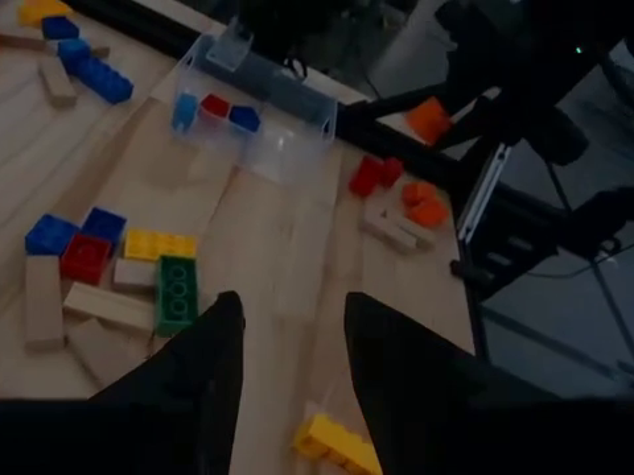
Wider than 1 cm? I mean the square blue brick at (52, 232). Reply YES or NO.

YES

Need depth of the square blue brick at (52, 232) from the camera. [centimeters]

About 35.7 cm from the camera.

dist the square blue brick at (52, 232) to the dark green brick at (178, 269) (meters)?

Best guess: 0.111 m.

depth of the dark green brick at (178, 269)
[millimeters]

Maybe 361 mm.

